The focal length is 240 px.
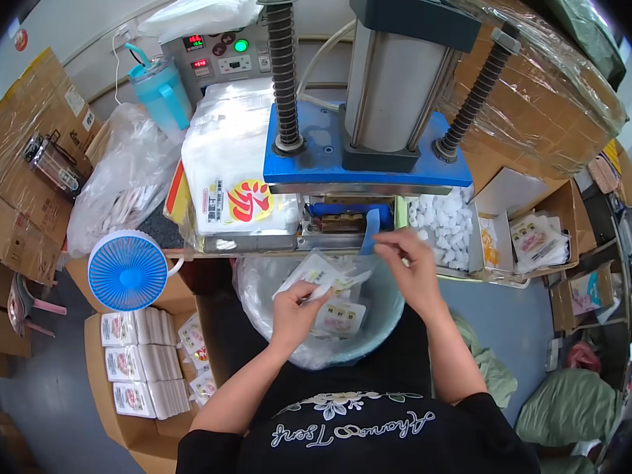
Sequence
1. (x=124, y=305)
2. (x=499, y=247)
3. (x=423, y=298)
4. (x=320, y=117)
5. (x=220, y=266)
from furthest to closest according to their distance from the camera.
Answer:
(x=220, y=266)
(x=499, y=247)
(x=124, y=305)
(x=423, y=298)
(x=320, y=117)

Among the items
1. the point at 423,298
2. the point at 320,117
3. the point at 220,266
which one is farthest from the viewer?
the point at 220,266

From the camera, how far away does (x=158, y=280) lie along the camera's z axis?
39.7 cm

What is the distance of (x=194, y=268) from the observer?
741 mm

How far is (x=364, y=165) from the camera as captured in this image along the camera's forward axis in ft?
0.75

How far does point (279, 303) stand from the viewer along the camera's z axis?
0.35 meters

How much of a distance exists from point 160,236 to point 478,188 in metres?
0.67

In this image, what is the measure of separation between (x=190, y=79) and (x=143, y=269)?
44.3cm

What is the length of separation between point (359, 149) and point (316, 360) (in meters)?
0.42

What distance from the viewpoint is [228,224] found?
1.388 feet

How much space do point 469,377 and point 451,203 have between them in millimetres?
325

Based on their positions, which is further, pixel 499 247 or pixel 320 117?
pixel 499 247

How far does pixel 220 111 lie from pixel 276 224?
271mm

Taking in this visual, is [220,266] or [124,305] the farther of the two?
[220,266]

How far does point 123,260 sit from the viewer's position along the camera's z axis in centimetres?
32.5

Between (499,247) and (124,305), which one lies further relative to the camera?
(499,247)

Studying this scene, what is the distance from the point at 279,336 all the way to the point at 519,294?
1.71 metres

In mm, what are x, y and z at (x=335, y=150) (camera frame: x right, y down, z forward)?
(20, -90, 242)

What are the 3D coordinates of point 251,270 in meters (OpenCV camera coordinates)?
(-0.152, 0.080, 0.554)

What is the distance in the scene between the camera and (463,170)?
24.1cm

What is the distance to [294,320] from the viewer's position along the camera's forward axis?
1.090 feet

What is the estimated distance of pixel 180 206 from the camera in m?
0.41

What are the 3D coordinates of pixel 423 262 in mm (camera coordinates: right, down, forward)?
(142, 33, 297)
